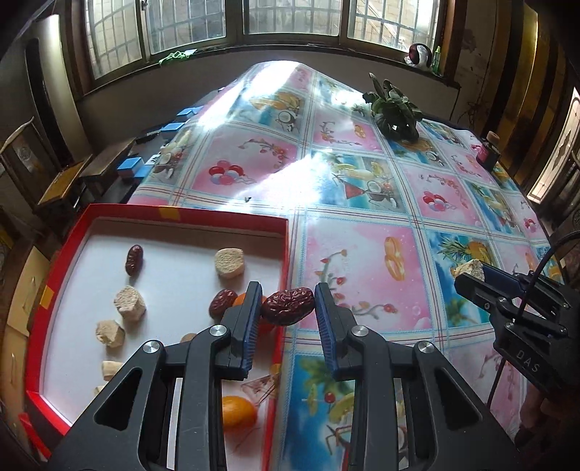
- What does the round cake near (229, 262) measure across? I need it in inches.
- about 1 inch
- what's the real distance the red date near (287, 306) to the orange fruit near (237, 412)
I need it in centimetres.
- about 8 centimetres
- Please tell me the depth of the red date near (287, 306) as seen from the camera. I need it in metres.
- about 0.12 metres
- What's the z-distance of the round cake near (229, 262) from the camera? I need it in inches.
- about 7 inches
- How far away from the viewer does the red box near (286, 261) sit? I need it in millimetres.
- about 178 millimetres
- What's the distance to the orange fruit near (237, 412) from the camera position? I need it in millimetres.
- about 103 millimetres
